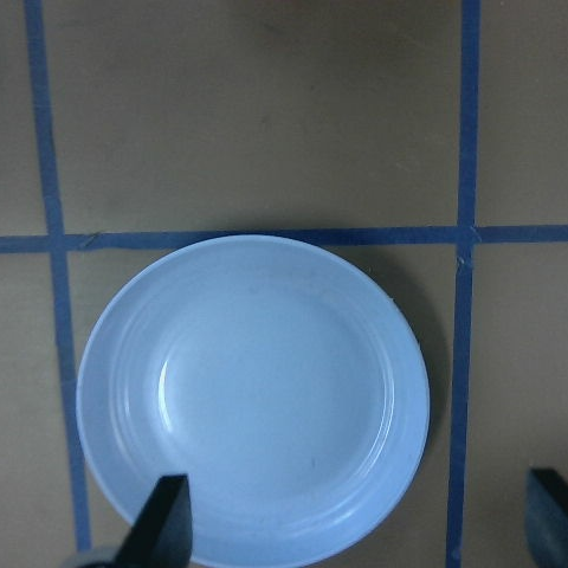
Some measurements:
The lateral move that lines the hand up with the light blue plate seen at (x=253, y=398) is 4.9 cm left.
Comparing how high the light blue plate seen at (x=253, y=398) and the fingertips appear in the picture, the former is higher.
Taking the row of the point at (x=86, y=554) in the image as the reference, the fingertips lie above it.
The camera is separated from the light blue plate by 32.9 cm.
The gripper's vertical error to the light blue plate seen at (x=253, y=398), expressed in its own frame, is 2.6 cm down.
